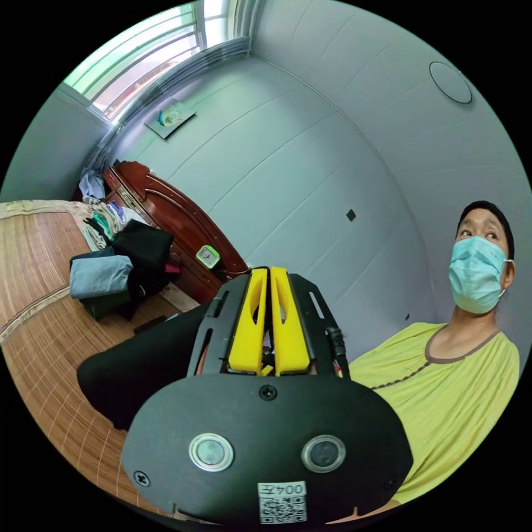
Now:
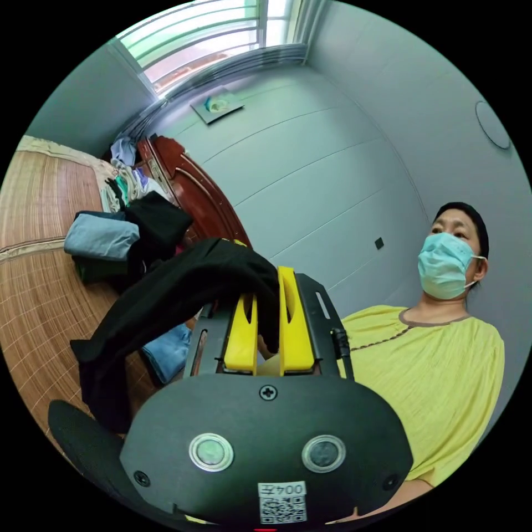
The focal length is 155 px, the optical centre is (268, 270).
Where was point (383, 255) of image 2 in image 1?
[356, 227]
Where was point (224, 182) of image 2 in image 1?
[193, 191]
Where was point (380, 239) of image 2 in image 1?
[351, 210]
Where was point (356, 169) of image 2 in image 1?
[315, 151]
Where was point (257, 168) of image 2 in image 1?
[221, 171]
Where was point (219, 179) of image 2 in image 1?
[188, 190]
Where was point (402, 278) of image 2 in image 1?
[379, 242]
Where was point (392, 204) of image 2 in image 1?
[356, 176]
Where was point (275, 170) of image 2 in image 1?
[238, 170]
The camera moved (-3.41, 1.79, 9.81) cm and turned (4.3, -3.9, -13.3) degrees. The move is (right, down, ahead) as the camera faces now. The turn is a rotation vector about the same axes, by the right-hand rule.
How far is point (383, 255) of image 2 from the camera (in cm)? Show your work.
Same point in image 1: (356, 227)
Lens distortion: too large to triangulate
Depth by eye ≈ 108.4 cm
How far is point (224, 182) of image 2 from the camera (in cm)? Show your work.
Same point in image 1: (193, 191)
Lens distortion: too large to triangulate
Depth by eye ≈ 106.7 cm
